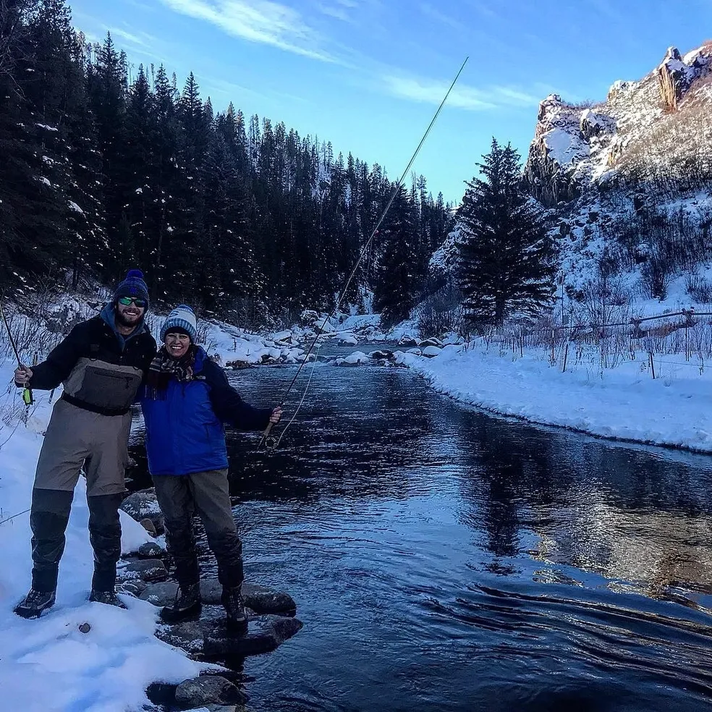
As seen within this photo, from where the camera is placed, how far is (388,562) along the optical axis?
5469 millimetres

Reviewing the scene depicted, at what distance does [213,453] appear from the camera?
3.88 meters

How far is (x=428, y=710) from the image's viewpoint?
10.7 feet

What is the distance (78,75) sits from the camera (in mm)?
28750

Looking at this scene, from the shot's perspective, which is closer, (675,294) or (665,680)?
(665,680)

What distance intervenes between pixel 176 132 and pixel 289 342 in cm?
1981

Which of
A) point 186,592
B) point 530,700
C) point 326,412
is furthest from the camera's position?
point 326,412

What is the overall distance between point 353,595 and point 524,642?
1.47 m

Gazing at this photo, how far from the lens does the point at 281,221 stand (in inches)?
2810

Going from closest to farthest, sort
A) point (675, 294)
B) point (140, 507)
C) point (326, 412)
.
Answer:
point (140, 507)
point (326, 412)
point (675, 294)

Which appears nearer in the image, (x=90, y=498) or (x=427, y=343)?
(x=90, y=498)

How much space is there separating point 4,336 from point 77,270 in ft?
60.3

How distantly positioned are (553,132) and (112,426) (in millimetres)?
70811

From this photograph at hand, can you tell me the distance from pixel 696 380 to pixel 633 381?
59.4 inches

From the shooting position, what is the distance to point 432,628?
4.18 meters

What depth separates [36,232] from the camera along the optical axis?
20.4 meters

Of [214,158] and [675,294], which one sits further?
[214,158]

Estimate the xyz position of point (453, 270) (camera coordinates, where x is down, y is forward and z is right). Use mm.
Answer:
(-8069, 53531, 9236)

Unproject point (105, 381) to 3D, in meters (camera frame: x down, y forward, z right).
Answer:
(0.17, 3.78, -1.68)

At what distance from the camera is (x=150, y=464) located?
3.96m

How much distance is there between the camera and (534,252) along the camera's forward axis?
29125 millimetres

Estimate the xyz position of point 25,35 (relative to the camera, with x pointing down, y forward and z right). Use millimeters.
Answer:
(-8732, 15383, -9009)

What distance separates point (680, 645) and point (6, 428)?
7476 mm
